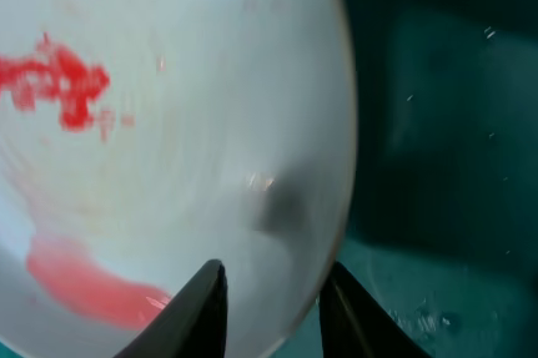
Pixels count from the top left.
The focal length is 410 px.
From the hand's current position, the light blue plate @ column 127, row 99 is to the left.
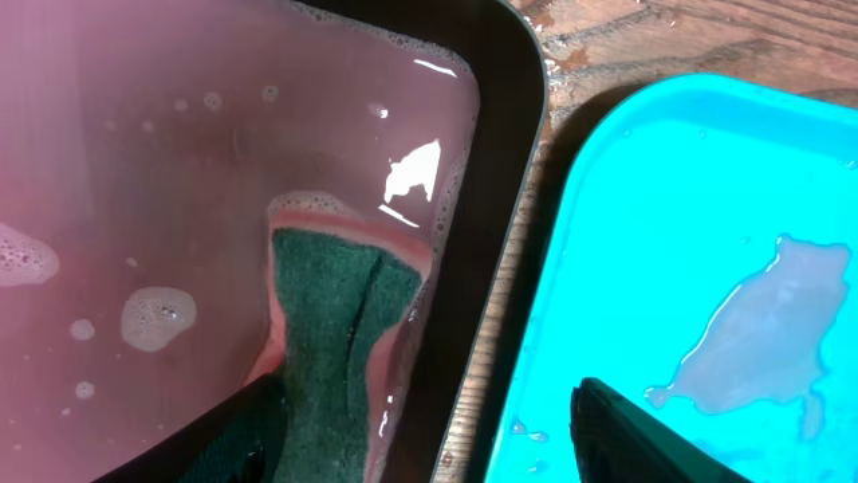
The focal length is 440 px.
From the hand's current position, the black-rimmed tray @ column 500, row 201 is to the right.
